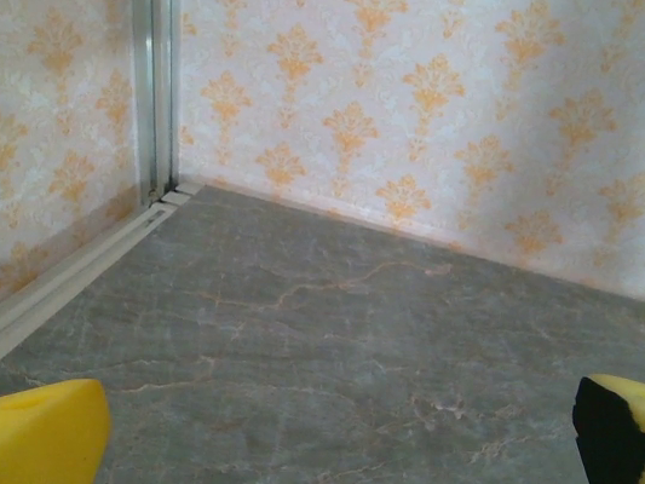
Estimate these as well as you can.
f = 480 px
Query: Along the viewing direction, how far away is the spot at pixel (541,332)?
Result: 417 millimeters
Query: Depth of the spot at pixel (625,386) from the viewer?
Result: 82 millimeters
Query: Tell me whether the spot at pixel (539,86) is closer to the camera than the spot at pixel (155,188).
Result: yes
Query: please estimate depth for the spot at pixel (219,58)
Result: 504 millimeters
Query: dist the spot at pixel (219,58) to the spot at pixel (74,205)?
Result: 212 millimeters
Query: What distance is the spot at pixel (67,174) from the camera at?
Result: 450 millimeters
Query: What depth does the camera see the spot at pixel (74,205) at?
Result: 473 millimeters
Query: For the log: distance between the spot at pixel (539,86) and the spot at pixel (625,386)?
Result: 414 millimeters
